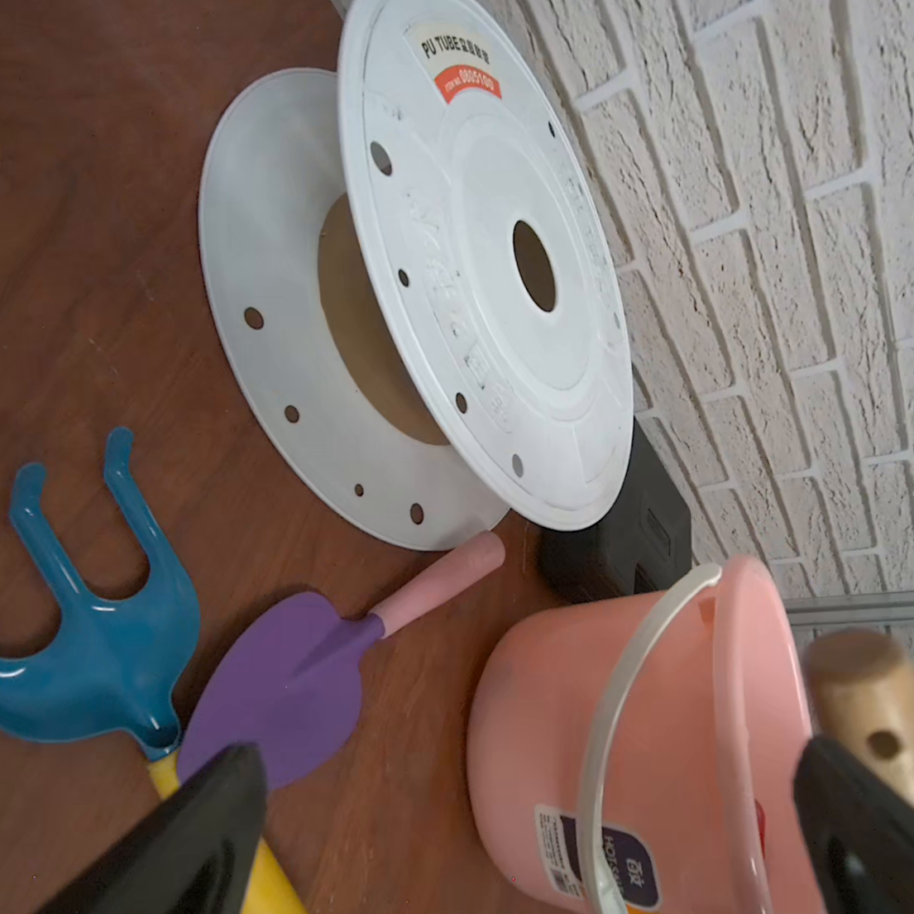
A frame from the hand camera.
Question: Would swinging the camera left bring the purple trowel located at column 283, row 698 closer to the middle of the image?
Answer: Yes.

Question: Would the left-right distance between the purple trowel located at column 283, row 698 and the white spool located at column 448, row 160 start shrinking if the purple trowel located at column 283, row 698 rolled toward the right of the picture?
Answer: Yes.

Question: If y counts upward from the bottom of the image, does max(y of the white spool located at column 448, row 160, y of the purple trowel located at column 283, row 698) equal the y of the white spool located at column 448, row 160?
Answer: Yes.

